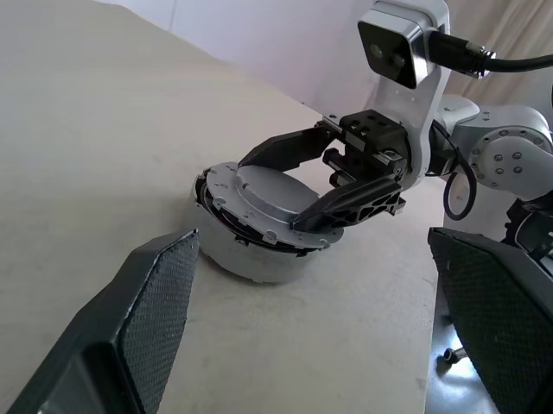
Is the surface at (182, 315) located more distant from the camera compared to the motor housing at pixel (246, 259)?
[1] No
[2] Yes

1

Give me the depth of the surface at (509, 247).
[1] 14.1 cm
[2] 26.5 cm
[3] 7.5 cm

3

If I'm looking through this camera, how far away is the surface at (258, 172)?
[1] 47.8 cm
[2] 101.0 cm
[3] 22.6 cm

3

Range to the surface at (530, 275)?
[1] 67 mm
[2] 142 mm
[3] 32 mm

1

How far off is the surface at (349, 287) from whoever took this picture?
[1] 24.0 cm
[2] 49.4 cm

1

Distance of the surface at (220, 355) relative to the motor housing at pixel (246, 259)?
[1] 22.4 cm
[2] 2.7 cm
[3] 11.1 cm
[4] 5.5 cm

4

